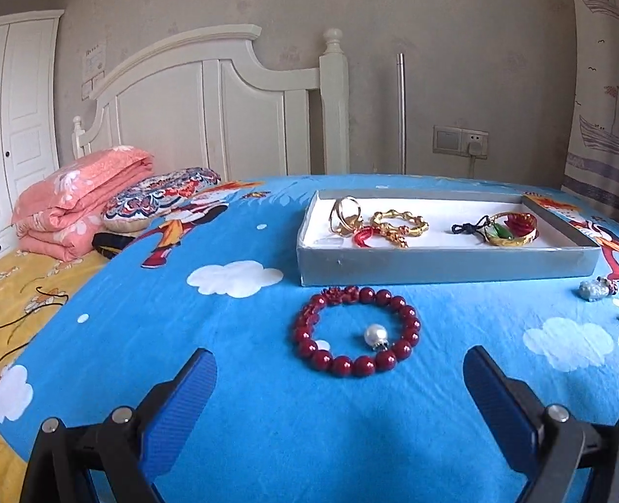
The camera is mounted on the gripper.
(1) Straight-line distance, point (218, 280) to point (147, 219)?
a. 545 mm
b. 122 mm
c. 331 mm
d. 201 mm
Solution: a. 545 mm
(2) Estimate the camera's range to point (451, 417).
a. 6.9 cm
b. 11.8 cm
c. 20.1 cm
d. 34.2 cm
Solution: b. 11.8 cm
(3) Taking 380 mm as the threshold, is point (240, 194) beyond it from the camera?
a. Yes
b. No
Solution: a. Yes
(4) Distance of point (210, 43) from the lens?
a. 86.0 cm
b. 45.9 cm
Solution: a. 86.0 cm
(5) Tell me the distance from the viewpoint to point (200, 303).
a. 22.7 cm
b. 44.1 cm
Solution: a. 22.7 cm
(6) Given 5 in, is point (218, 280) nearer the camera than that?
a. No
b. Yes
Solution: a. No
